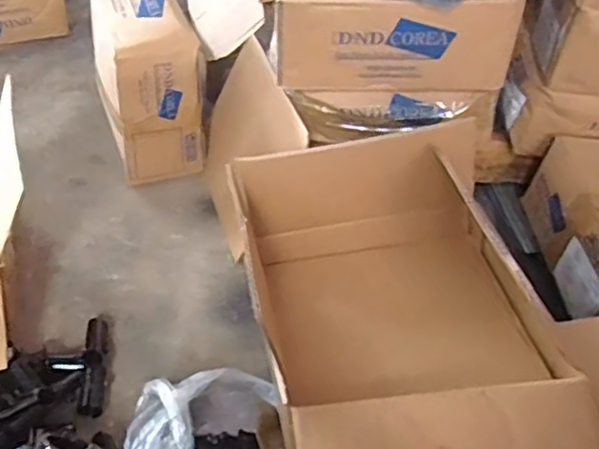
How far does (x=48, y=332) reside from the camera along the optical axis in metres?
0.898

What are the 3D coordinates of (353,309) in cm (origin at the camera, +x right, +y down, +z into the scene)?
(6.4, 10.4, 82.3)

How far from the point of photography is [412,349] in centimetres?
81.0

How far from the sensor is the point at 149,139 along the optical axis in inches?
41.68

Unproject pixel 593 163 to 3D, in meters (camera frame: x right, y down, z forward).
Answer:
(0.423, -0.093, 0.978)

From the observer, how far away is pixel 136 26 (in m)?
0.979

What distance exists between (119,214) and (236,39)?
42.6cm

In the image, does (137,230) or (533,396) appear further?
(137,230)

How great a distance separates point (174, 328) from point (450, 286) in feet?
1.283

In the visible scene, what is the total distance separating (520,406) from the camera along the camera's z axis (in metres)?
0.694

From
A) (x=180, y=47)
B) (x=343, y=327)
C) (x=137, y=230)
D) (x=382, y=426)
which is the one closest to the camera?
(x=382, y=426)

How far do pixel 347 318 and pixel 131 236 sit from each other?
42.8cm

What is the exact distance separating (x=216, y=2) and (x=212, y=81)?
16.3cm

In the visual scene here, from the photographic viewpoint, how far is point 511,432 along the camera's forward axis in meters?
0.688

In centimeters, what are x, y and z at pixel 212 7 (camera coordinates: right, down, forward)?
(-18.1, -45.4, 127.7)

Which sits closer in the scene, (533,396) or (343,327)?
(533,396)

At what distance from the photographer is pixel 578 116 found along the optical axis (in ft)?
3.160

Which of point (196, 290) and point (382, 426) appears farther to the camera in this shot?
point (196, 290)

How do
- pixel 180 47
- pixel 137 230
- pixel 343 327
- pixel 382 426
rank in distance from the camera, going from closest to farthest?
1. pixel 382 426
2. pixel 343 327
3. pixel 180 47
4. pixel 137 230

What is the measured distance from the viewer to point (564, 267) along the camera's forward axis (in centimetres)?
93.3

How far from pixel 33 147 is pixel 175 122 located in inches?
12.49

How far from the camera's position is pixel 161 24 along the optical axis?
0.979 meters

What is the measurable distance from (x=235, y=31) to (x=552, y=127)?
1.974 ft
